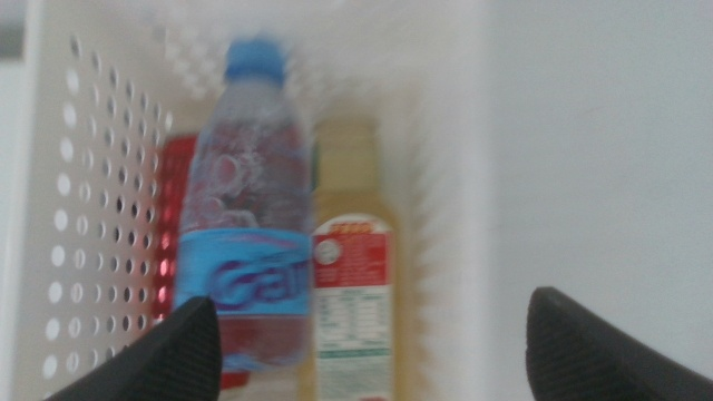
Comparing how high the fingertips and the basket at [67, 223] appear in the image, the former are lower.
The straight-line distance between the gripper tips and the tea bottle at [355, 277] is 14 cm.
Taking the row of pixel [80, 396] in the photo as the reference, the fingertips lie above it.
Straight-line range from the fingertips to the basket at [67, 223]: 17 cm.
